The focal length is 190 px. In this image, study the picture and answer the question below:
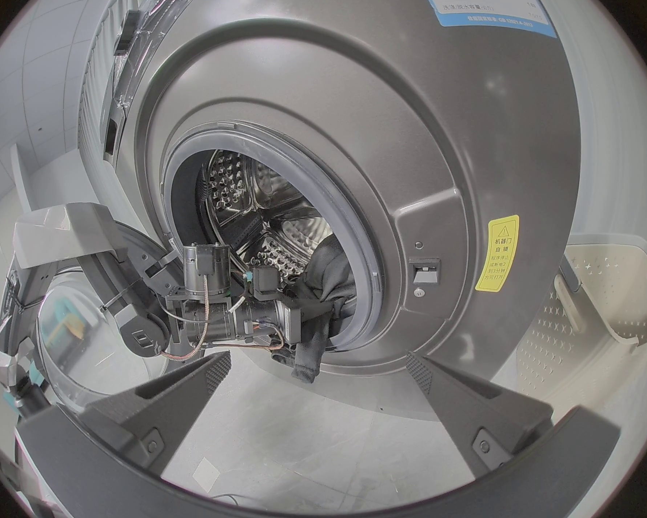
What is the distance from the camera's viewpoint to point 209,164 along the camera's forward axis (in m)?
0.228

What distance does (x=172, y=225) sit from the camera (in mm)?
236

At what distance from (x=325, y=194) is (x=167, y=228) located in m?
0.315

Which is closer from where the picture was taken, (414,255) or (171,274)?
(414,255)

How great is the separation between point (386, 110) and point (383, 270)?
0.105 metres

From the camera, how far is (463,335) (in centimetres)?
13.9

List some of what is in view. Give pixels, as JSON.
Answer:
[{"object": "garment", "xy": [327, 277]}]

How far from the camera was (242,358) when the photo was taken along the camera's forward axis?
2.213 feet

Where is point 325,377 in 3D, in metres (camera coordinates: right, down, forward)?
(0.006, 0.238, 0.342)

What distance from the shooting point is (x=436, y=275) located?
123 mm

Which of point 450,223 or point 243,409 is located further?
point 243,409

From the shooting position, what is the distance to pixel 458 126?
0.066 metres

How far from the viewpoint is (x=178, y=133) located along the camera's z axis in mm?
135

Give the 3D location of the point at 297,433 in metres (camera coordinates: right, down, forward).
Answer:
(-0.064, 0.474, 0.397)

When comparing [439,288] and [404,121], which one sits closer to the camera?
[404,121]

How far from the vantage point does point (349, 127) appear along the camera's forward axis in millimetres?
91

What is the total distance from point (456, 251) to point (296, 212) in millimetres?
450

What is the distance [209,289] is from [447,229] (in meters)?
0.211
